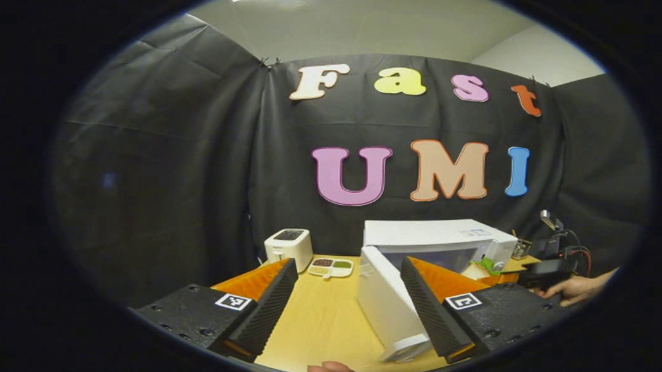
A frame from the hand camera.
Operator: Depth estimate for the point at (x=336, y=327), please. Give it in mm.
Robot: The estimated depth of the point at (x=336, y=327) from the camera is 402 millimeters.
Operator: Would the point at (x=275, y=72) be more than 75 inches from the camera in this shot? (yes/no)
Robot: No.
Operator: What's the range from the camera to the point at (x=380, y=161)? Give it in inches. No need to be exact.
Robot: The distance between the lens and the point at (x=380, y=161) is 29 inches.
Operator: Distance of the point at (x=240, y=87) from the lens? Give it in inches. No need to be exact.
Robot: The depth of the point at (x=240, y=87) is 29 inches.
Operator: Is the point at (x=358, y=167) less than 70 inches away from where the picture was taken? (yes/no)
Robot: Yes.
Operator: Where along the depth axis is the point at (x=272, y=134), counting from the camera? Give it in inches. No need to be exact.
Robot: In camera coordinates, the point at (x=272, y=134) has a depth of 32 inches.
